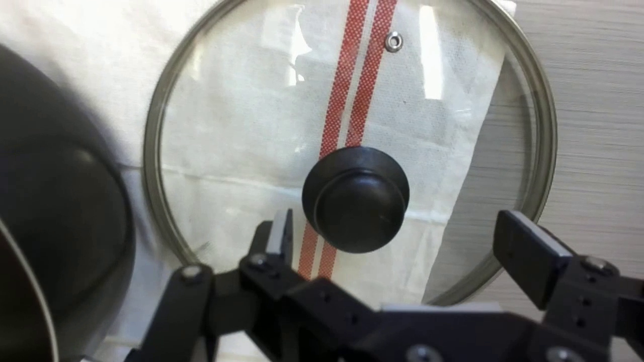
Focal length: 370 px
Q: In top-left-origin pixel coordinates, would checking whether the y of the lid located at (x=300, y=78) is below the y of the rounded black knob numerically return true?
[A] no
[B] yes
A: [B] yes
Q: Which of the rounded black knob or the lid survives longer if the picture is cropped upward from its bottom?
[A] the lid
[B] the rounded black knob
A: [A] the lid
